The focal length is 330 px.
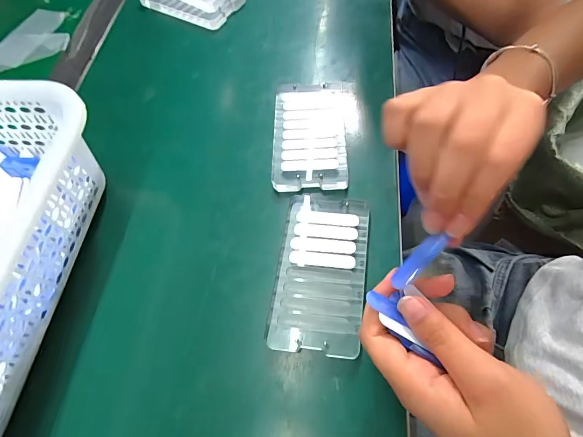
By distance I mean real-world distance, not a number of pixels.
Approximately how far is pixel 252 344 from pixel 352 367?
74 millimetres

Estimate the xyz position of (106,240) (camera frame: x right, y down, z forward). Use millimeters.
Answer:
(-154, 19, 302)

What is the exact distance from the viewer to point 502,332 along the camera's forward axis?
334mm

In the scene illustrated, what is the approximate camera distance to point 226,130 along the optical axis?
1.136 ft

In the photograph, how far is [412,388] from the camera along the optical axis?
0.162 m

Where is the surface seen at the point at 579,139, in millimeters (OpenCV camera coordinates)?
(626, -171, 662)

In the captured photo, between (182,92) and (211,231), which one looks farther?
(182,92)

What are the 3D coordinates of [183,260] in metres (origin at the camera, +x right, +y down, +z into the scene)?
(-0.088, 0.035, 0.288)

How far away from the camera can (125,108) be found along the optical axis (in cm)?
37.7

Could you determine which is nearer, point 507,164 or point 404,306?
point 507,164

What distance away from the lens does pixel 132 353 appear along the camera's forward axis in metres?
0.256

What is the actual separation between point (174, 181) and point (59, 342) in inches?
6.07

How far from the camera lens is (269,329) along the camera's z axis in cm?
24.4

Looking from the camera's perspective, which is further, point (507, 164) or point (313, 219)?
point (313, 219)

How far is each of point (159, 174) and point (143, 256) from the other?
8.7cm

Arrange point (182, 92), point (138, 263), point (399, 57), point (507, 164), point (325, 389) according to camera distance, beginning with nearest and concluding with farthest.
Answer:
1. point (507, 164)
2. point (325, 389)
3. point (138, 263)
4. point (182, 92)
5. point (399, 57)

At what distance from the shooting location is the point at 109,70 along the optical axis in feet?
1.328

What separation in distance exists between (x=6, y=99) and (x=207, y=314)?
0.229 m

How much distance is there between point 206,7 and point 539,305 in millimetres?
500

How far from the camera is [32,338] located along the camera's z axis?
253mm

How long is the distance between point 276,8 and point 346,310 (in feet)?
1.246

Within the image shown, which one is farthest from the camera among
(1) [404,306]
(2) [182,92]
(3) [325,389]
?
(2) [182,92]

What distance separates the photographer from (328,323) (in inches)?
9.41
